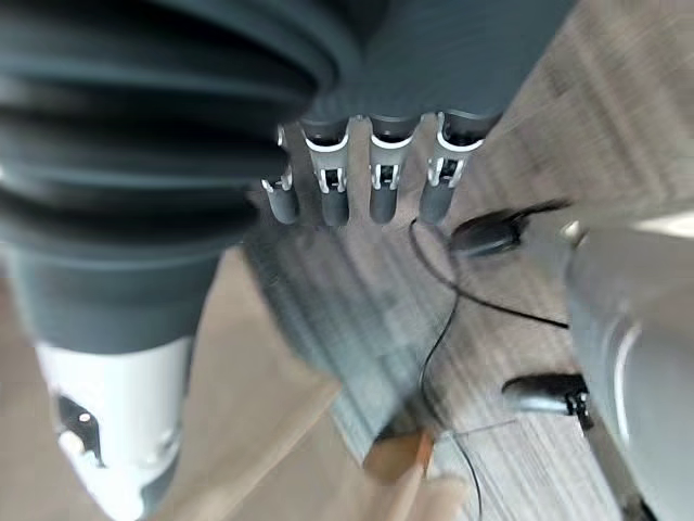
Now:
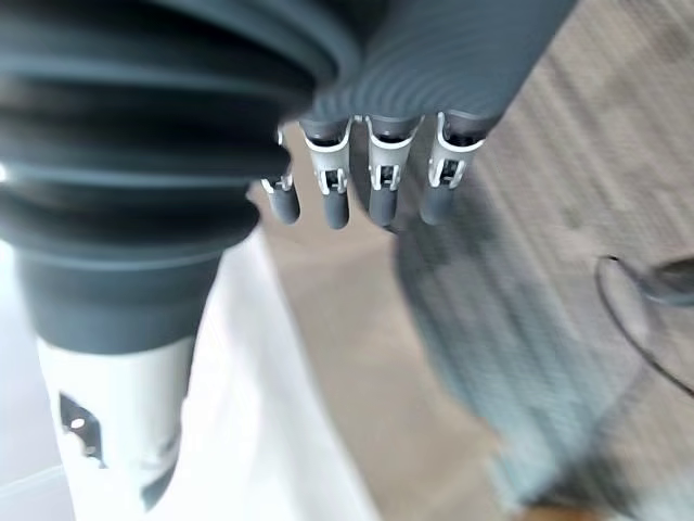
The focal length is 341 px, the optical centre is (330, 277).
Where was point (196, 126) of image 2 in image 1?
on the gripper
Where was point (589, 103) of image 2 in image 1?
hidden
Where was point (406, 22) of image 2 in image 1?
on the gripper
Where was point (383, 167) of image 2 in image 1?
on the gripper
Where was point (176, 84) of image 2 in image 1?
on the gripper
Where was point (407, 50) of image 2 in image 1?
on the gripper
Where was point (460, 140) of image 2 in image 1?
on the gripper
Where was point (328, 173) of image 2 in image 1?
on the gripper
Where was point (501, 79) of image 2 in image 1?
on the gripper
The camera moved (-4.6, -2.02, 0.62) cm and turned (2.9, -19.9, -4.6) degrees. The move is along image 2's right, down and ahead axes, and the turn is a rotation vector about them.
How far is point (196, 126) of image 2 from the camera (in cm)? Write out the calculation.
Same point in image 1: it moves with the camera, so can't triangulate
Depth by eye ≈ 5.1 cm
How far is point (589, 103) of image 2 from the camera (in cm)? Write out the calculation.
Same point in image 1: hidden, so can't triangulate
Depth by eye ≈ 54.5 cm
